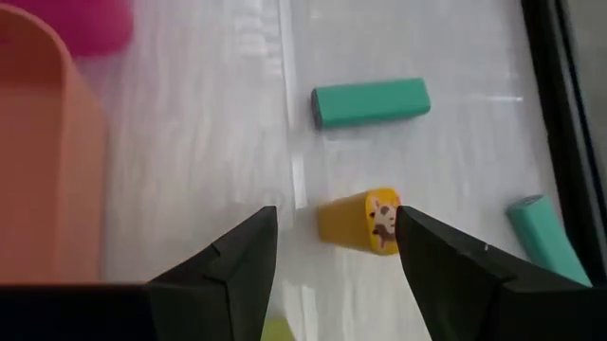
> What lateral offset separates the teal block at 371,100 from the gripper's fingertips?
Right 0.03m.
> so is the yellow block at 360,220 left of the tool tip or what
No.
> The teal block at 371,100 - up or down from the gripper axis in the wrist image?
Up.
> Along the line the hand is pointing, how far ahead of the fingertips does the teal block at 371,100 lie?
0.10m.
